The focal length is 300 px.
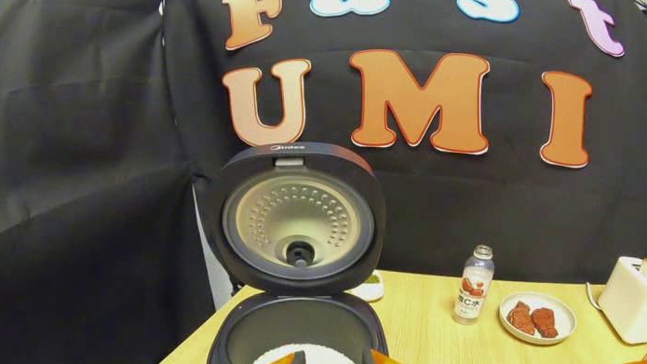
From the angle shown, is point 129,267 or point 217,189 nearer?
point 217,189

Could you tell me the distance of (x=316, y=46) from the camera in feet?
2.48

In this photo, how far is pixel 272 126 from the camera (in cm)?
87.1

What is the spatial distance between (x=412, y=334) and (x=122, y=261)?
33.77 inches

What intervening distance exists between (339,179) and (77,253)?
2.533 ft

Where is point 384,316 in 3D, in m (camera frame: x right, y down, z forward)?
(0.137, 0.334, 0.586)

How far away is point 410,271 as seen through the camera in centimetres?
82.7

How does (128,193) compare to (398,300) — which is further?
(128,193)

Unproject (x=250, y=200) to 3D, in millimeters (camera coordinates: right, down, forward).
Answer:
(-92, 25, 371)

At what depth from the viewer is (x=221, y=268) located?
3.780 feet

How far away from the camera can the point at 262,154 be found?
1.079 ft

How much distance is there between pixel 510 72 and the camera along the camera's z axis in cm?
60.2

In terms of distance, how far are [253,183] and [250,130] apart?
1.951ft

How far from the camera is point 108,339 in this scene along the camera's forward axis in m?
0.64

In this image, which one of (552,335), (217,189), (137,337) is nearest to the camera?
(217,189)

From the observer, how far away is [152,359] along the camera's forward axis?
78.7cm

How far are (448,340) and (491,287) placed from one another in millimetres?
301

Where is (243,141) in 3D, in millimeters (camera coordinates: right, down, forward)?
(-252, -154, 921)

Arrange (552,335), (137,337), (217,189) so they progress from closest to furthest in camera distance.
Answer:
1. (217,189)
2. (552,335)
3. (137,337)

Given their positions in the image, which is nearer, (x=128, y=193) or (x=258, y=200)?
(x=258, y=200)

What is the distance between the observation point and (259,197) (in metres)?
0.37

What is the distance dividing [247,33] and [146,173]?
60.5cm

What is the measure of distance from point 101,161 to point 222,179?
0.65 m
